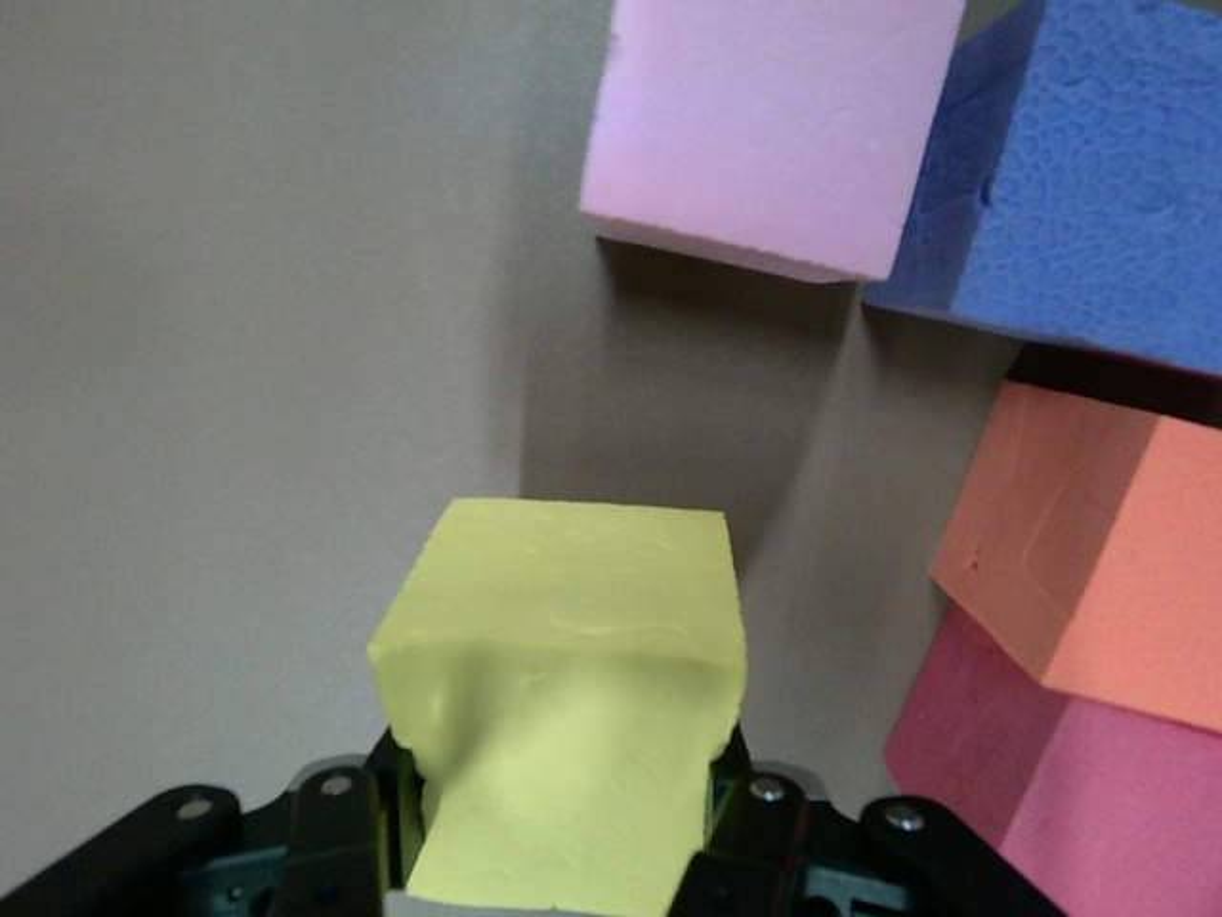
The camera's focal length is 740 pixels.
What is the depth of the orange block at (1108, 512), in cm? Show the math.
Real span ≈ 6.0 cm
Edges: (1065, 693), (1134, 409)
Span in the image = √((1134 - 1065)² + (693 - 409)²) = 292 px
Distance = focal length · real span / span in the image = 740 · 6.0 / 292 = 15.2 cm
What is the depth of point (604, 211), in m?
0.137
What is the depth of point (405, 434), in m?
0.209
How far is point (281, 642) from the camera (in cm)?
22.6
